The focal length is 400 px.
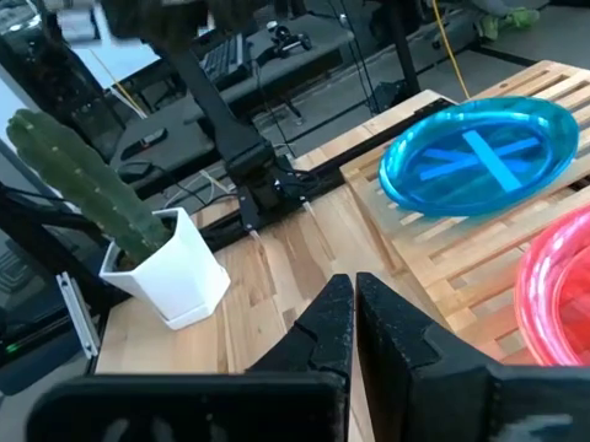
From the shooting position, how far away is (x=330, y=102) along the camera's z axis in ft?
11.078

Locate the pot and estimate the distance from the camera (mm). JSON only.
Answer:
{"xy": [165, 276], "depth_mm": 557}

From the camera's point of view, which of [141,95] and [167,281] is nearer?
[167,281]

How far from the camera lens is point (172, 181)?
1.041 m

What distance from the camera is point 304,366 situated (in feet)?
0.194

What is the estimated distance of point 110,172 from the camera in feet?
1.761

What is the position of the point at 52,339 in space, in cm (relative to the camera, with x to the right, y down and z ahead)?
(-46.3, 22.7, 77.8)

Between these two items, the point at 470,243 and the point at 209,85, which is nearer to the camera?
the point at 470,243

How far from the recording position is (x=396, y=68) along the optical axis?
327.5cm

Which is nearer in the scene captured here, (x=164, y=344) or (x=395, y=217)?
(x=395, y=217)

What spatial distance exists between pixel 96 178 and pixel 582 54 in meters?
2.825

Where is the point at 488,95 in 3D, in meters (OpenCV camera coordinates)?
(0.206, -0.134, 0.412)

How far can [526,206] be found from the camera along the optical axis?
280 millimetres

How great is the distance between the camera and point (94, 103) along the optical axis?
3238 millimetres

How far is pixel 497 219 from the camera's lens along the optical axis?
284 mm

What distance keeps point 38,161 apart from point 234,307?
1.048 feet

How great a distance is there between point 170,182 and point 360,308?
3.347 feet

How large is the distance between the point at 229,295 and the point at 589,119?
51.5 cm
